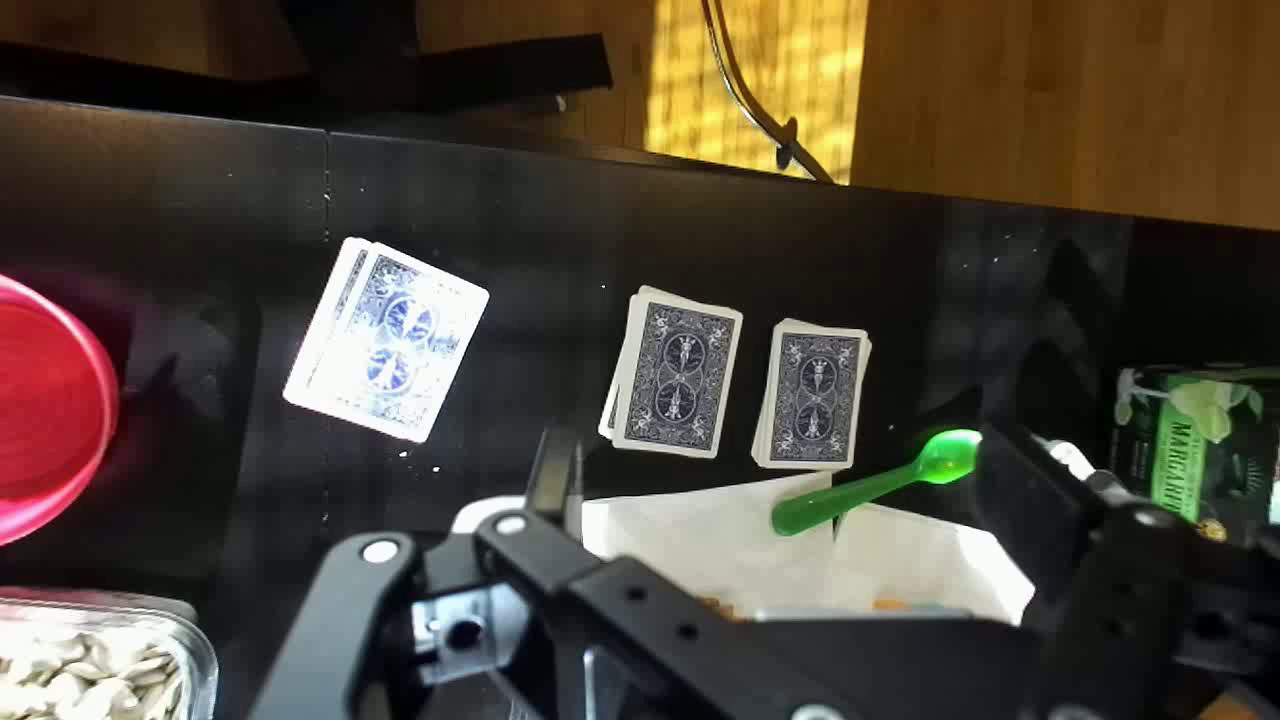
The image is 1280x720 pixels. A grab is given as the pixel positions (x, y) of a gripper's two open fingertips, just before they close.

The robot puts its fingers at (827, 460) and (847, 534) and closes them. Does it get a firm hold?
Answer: Yes

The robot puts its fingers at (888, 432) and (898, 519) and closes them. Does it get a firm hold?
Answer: Yes

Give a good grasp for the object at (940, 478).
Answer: [[861, 459], [875, 512]]

